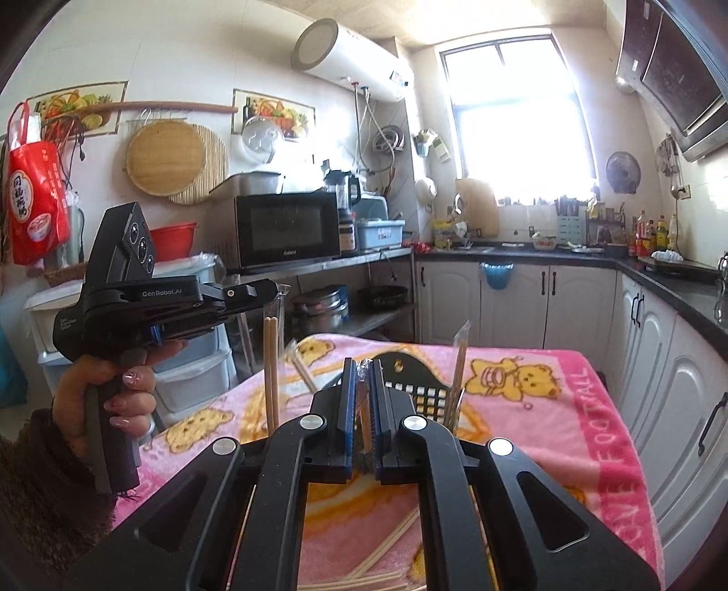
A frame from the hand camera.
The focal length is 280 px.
What depth would a depth sensor at the camera report for the spot at pixel (315, 242)?
A. 213.8 cm B. 102.1 cm
Answer: B
Give the depth of the dark perforated plastic basket at (420, 386) relative to the camera.
A. 34.0 cm B. 49.6 cm
Answer: A
What is the direct line distance between the dark perforated plastic basket at (420, 386) and the spot at pixel (379, 201)?
A. 319.8 cm B. 224.4 cm C. 157.5 cm D. 110.5 cm
Answer: C
What is the distance between the camera and the spot at pixel (208, 299)?
A. 16.7 cm B. 8.8 cm
Answer: A
Guess how far the spot at pixel (379, 201) is from the lens.
A. 172.9 cm B. 697.7 cm C. 86.1 cm D. 347.3 cm
Answer: A
Camera distance of the spot at pixel (190, 442)?
A. 59.3 cm B. 38.3 cm C. 24.8 cm D. 16.0 cm
Answer: B
Would you say the spot at pixel (291, 95) is behind the spot at pixel (511, 360), depth-wise, from the camera's view?
A. Yes B. No
Answer: A
What's the camera's distance to the spot at pixel (514, 111)?
A. 1627.8 cm B. 160.0 cm C. 751.2 cm D. 346.7 cm
Answer: B
